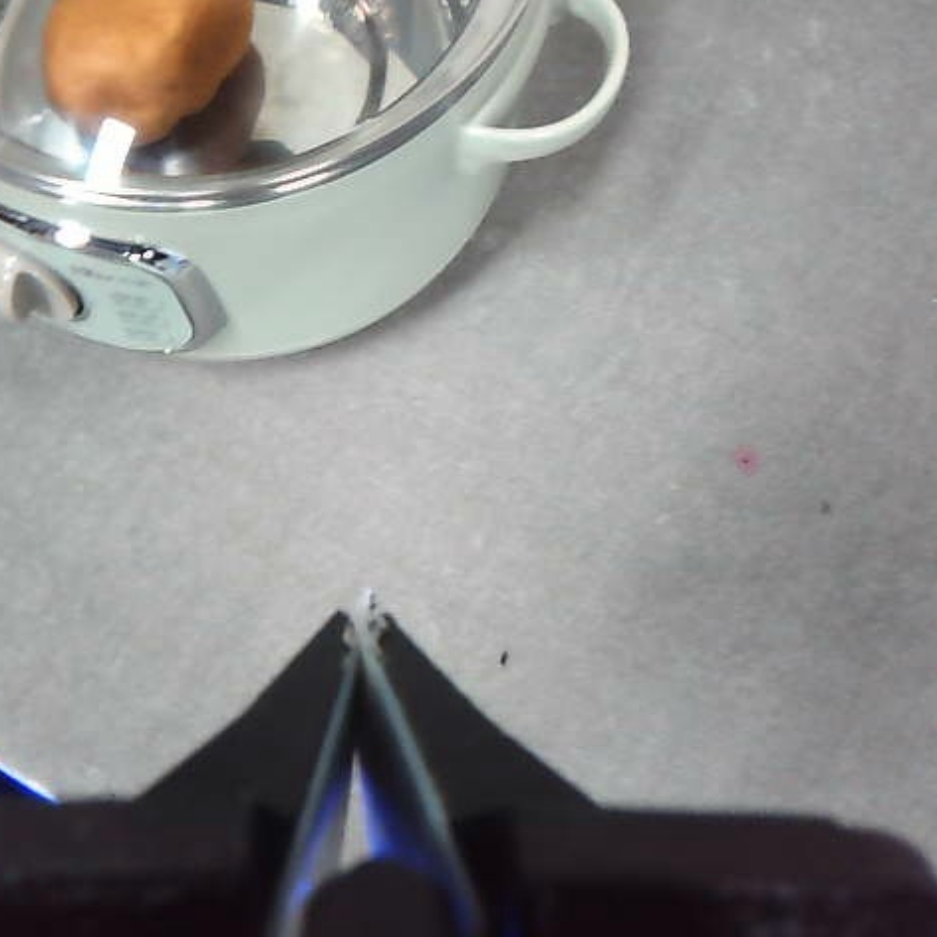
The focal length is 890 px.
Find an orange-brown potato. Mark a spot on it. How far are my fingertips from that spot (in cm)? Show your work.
Where the fingertips would meet: at (368, 630), depth ≈ 13.4 cm
Orange-brown potato: at (139, 54), depth ≈ 30.7 cm
Ahead = object depth − fingertip depth = 30.7 − 13.4 = 17.3 cm
Right of the fingertips ≈ -7.8 cm
Down from the fingertips ≈ -16.4 cm
Straight-line distance = √(ahead² + right² + down²) = √(17.3² + (-7.8)² + (-16.4)²) = 25.1 cm
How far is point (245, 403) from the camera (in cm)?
38.6
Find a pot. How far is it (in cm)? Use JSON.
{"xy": [259, 233], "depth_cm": 27.5}
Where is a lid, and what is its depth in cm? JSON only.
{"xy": [350, 68], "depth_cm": 39.9}
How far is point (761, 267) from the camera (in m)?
0.40
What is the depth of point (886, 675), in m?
0.36
